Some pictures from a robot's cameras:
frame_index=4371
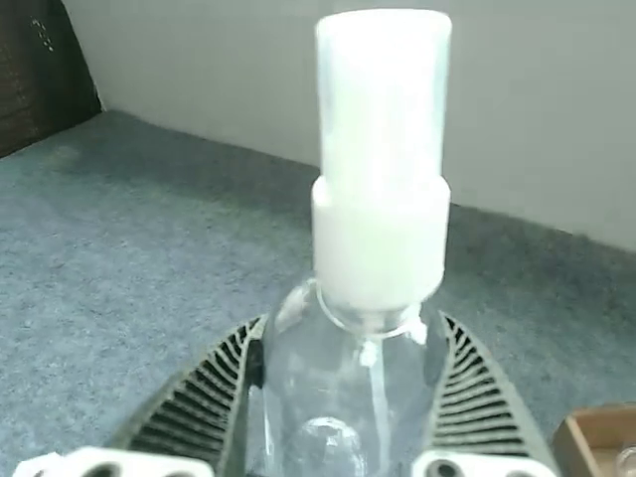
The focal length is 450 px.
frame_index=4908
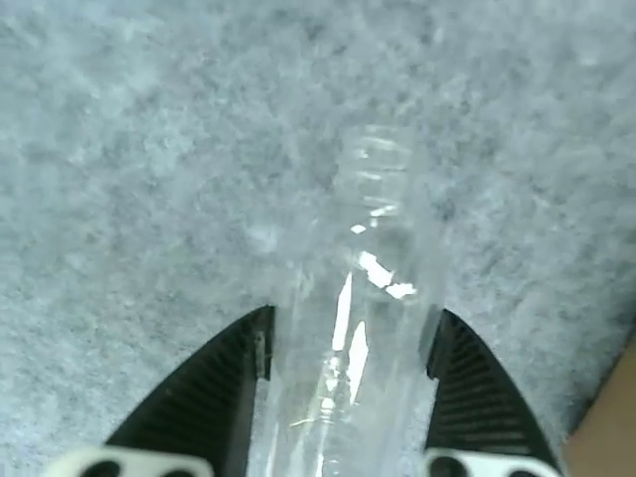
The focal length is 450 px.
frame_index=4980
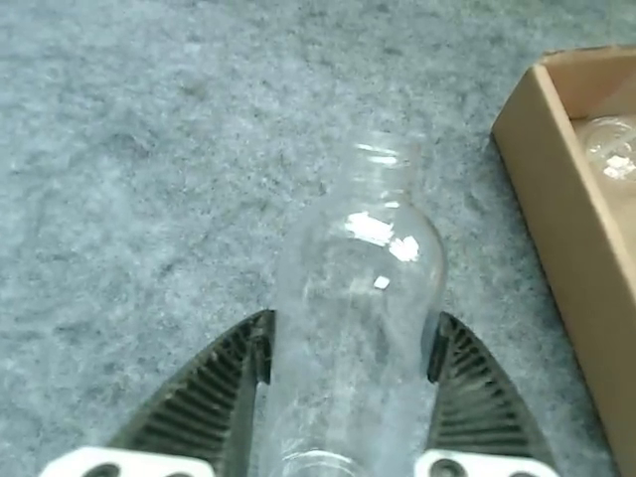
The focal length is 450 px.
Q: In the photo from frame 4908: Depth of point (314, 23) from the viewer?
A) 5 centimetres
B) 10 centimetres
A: B)
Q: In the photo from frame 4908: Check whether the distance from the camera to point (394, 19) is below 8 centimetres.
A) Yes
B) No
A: B)
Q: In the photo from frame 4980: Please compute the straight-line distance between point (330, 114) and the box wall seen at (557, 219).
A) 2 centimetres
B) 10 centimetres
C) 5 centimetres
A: B)
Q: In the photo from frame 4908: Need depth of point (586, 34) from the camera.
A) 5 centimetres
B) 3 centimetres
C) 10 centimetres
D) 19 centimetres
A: C)
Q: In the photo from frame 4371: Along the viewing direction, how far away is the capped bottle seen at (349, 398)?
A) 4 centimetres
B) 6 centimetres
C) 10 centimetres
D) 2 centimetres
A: C)
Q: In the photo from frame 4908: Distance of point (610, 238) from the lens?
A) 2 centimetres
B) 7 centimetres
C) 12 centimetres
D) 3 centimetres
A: C)
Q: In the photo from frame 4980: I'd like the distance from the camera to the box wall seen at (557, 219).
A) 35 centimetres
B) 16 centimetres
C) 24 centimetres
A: B)
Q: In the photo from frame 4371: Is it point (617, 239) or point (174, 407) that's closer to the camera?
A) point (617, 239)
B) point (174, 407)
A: B)
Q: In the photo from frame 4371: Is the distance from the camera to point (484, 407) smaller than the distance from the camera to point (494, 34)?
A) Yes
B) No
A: A)
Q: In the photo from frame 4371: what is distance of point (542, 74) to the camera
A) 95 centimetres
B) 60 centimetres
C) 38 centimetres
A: C)
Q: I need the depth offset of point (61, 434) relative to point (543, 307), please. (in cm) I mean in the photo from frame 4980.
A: -3 centimetres
